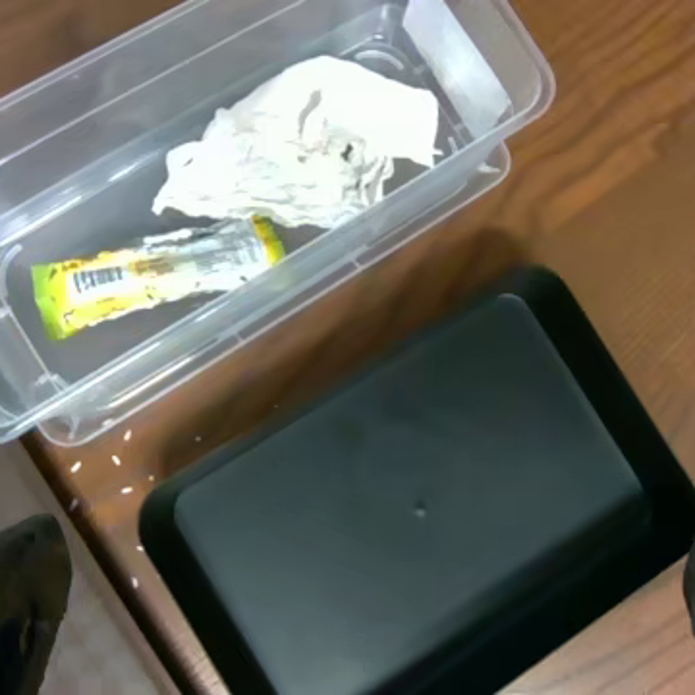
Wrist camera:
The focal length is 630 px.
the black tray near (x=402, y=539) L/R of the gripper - Right
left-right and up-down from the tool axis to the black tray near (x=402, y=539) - Right by 0.02 m; down by 0.19 m
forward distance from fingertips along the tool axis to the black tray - 0.22 m
